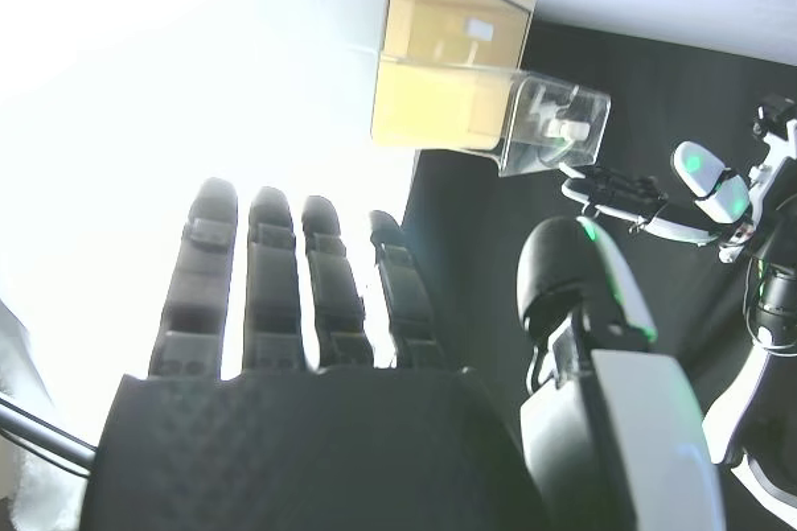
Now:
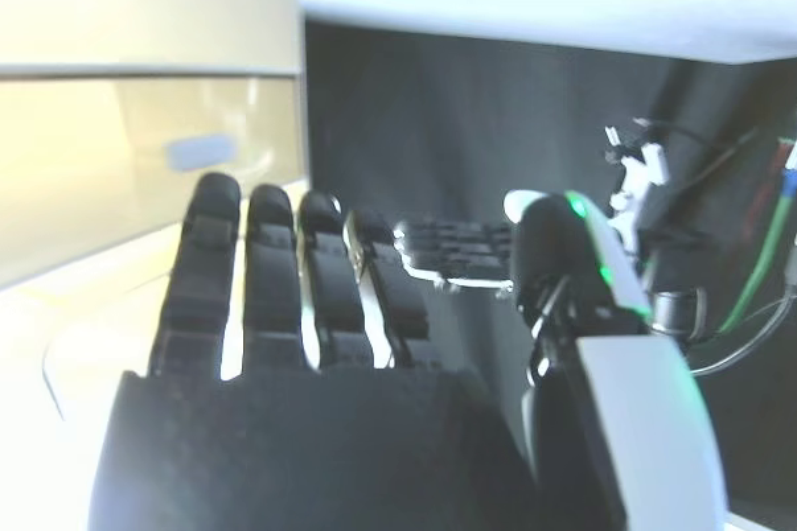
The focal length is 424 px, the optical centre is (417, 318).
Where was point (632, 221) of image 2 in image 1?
[762, 192]
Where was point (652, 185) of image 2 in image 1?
[788, 159]
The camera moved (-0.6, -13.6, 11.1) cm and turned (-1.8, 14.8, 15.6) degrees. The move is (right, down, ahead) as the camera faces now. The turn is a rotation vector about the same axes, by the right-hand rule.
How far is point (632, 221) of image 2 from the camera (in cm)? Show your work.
Match in image 1: (762, 192)
Lens distortion: too large to triangulate
Estimated depth ≈ 39.2 cm
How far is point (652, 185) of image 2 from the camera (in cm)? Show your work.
Match in image 1: (788, 159)
Lens distortion: too large to triangulate
Estimated depth ≈ 36.3 cm
